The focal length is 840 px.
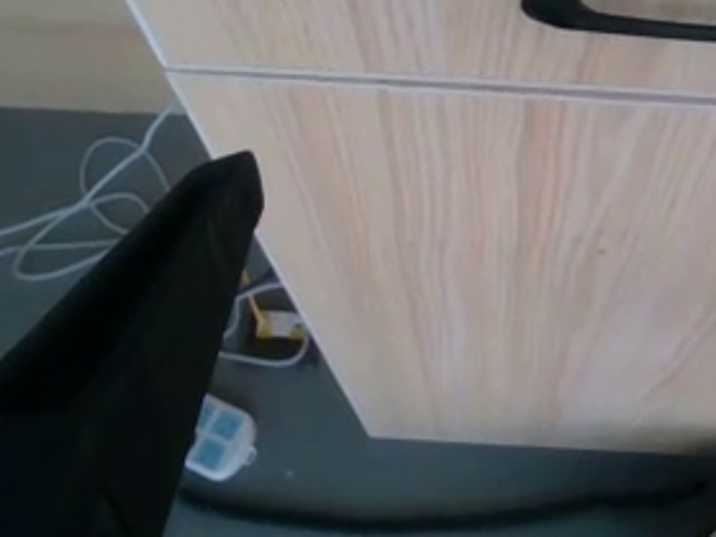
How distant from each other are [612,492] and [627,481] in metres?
0.02

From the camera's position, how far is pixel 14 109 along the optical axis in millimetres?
1282

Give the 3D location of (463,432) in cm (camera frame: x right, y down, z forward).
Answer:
(12.2, 18.6, 96.6)

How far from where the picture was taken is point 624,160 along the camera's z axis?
40.4 centimetres

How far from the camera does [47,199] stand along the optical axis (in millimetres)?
1223

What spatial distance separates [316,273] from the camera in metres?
0.58

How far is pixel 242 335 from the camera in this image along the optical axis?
1.13 metres

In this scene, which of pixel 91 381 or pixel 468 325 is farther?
pixel 468 325

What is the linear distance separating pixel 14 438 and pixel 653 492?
101.6cm

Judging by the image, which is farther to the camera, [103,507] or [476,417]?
[476,417]

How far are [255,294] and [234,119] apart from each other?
0.73 meters

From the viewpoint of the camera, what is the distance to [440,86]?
0.37 meters

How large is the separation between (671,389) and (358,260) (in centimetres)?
35.3

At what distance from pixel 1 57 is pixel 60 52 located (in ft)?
0.29

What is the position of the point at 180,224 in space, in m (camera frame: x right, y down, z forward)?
(-0.022, -0.006, 0.115)

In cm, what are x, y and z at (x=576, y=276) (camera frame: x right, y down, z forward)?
(14.2, 0.6, 53.8)

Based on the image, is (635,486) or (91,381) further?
(635,486)

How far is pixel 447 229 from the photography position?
501mm

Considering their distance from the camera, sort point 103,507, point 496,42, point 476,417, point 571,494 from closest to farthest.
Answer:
point 103,507
point 496,42
point 476,417
point 571,494

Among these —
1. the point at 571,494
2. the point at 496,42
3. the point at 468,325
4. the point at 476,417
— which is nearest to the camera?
the point at 496,42

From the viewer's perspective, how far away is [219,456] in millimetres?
1066

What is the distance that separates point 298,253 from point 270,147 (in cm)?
12.6

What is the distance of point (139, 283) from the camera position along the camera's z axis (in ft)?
0.35
